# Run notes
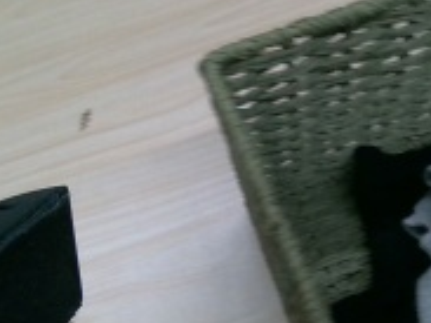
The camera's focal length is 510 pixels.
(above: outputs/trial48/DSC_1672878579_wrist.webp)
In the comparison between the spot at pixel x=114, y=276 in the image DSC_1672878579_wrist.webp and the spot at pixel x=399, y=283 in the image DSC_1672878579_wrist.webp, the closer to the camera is the spot at pixel x=399, y=283 in the image DSC_1672878579_wrist.webp.
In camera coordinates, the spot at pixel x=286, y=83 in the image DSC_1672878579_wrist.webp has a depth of 20.5 cm.
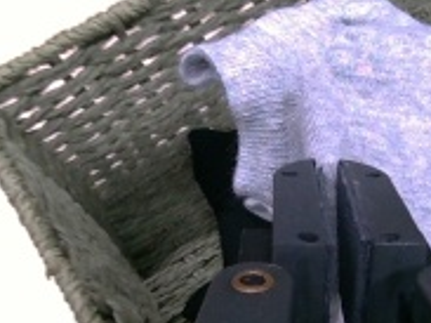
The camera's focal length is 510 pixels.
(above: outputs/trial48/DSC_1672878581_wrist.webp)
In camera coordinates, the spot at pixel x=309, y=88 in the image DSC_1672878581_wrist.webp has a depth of 13.5 cm.
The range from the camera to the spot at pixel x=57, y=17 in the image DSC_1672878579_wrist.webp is 38.3 cm.
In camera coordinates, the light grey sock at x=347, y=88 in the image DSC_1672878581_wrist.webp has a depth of 13.7 cm.
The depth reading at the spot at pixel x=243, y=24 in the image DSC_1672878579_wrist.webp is 35.2 cm.
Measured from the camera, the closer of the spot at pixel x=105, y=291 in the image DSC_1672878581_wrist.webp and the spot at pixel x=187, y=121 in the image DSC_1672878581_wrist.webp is the spot at pixel x=105, y=291 in the image DSC_1672878581_wrist.webp.
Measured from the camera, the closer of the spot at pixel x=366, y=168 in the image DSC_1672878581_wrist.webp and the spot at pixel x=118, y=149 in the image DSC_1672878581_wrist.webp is the spot at pixel x=366, y=168 in the image DSC_1672878581_wrist.webp.
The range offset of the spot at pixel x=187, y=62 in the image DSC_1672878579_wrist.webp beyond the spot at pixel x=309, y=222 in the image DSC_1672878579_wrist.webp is 7.8 cm.
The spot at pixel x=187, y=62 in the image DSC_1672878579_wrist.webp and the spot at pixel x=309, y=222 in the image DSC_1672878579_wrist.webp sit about 14.0 cm from each other.
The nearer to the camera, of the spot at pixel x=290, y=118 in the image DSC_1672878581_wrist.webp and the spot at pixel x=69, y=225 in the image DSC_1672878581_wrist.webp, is the spot at pixel x=290, y=118 in the image DSC_1672878581_wrist.webp.
